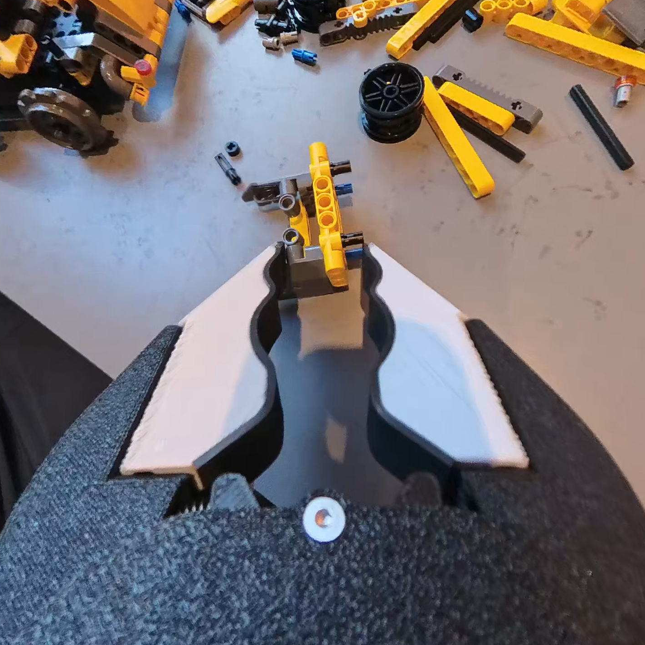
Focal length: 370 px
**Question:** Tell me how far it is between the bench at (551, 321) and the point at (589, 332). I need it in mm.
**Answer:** Approximately 14 mm.

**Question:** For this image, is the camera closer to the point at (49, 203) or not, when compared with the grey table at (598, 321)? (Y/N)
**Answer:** N.

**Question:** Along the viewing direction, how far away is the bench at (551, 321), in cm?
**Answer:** Approximately 14.7 cm.

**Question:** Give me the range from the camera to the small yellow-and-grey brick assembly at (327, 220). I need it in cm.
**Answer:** Approximately 14.0 cm.

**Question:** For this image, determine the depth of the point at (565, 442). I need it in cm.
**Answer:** Approximately 6.8 cm.

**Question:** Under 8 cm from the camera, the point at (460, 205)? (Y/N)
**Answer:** N.

